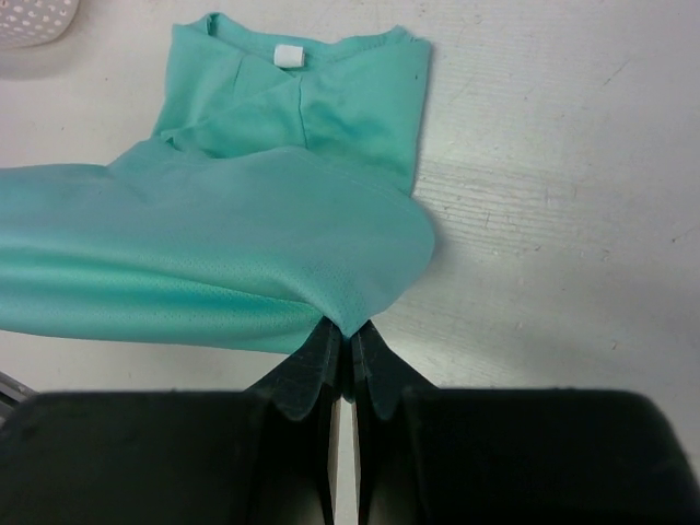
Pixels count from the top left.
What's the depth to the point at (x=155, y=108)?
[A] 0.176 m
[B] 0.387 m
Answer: B
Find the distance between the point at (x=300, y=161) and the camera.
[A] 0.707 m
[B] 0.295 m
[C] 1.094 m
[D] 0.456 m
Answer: B
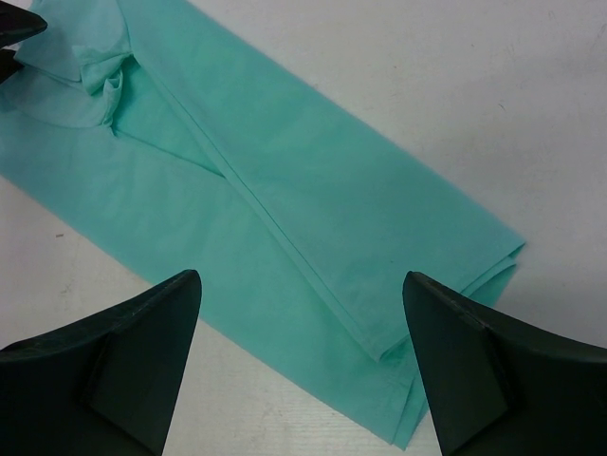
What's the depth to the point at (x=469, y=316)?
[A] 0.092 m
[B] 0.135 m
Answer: A
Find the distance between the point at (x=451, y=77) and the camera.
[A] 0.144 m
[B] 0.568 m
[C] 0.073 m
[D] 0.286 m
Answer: D
